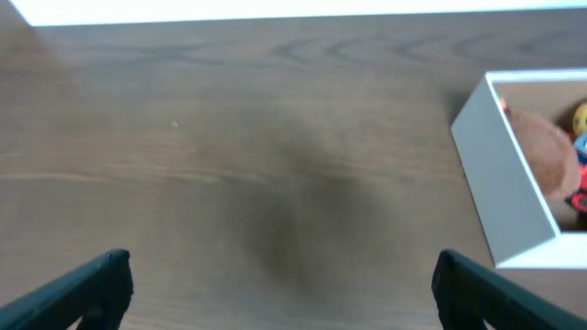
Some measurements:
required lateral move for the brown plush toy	right
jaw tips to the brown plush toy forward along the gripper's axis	20.8 centimeters
